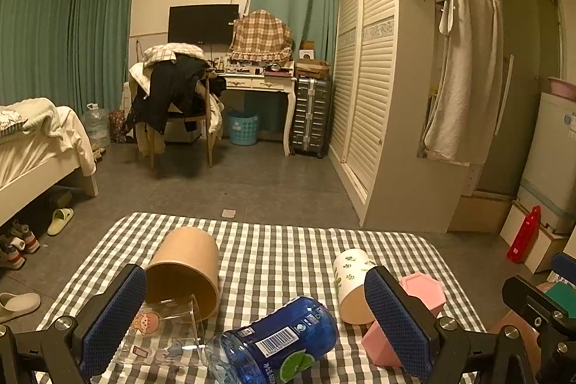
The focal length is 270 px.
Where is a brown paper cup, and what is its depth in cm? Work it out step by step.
Pixel: (177, 257)
Endpoints: (151, 259), (218, 279)
Size in pixels = √((218 - 151)² + (279 - 259)²) = 70 px
Physical size ≈ 7.0 cm
Depth = focal length × physical size / size in pixels = 270 × 7.0 / 70 = 27.0 cm
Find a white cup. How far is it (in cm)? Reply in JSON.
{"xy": [352, 265], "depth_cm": 29.8}
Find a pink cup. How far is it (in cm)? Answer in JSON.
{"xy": [421, 286], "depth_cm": 20.8}
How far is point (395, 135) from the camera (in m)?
1.14
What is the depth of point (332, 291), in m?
0.33
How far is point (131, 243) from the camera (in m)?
0.38
